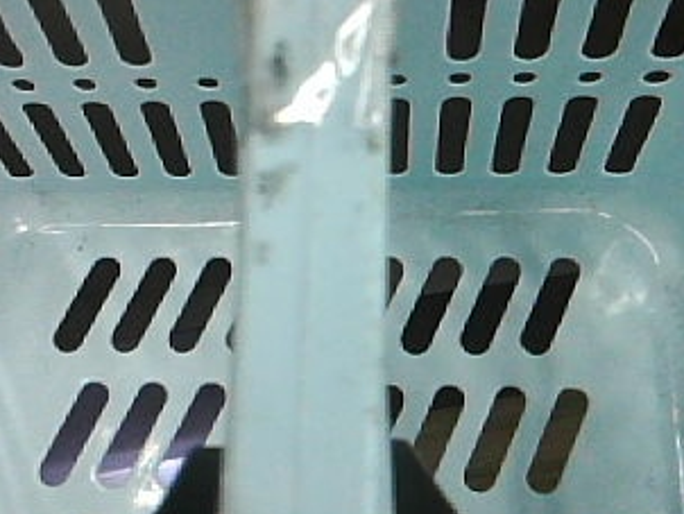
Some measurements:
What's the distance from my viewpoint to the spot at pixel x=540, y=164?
The spot at pixel x=540, y=164 sits about 330mm away.
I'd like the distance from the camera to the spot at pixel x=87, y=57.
282mm from the camera.
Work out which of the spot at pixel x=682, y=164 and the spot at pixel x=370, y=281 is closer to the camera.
It's the spot at pixel x=370, y=281.
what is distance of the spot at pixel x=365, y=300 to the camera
The camera is 95mm from the spot at pixel x=365, y=300.
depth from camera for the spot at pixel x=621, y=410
About 330mm from the camera.
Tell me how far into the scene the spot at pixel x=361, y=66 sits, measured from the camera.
Depth: 101mm.
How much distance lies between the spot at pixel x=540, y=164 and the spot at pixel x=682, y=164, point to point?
Somewhere around 41mm.
